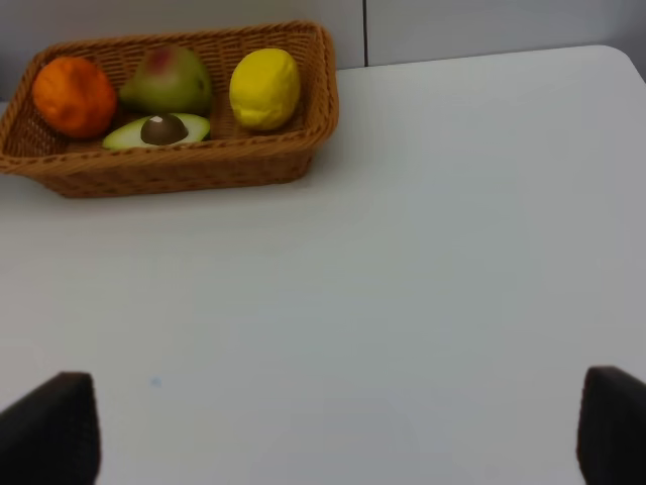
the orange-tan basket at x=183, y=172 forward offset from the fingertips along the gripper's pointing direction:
41.0 cm
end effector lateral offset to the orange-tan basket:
12.2 cm to the left
